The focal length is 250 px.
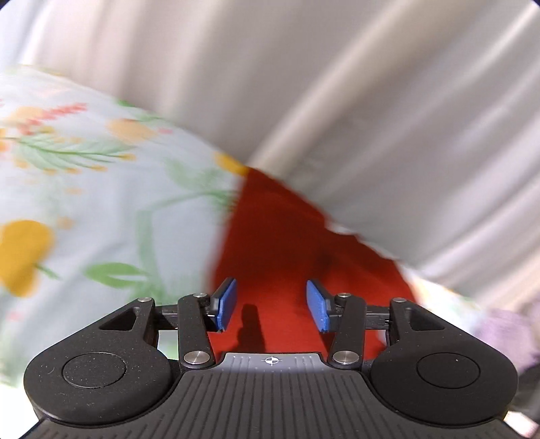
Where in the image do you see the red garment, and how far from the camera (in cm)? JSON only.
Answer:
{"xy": [287, 257], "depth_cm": 29.9}

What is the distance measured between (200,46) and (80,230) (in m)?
0.286

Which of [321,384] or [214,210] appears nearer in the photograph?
[321,384]

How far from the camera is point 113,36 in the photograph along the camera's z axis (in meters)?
0.263

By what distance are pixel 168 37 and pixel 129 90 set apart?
0.382 ft

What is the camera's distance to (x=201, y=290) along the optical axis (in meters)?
0.228

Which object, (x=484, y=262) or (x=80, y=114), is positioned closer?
(x=80, y=114)

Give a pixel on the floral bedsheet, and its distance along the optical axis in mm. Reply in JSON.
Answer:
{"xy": [101, 203], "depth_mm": 220}

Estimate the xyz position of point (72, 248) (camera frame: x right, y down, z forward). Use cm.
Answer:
(-17.7, 2.1, 17.7)

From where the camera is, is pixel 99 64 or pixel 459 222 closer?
pixel 99 64

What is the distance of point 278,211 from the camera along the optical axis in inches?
13.84

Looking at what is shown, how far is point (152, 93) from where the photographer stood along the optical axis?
0.346 metres

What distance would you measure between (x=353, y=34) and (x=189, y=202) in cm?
31.0

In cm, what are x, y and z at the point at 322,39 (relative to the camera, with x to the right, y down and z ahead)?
(7.3, -25.4, 27.4)

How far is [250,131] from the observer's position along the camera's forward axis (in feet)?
1.260

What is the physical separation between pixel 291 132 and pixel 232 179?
4.28 inches

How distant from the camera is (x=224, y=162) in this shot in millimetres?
366

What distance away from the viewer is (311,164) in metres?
0.423

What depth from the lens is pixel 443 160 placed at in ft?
1.221
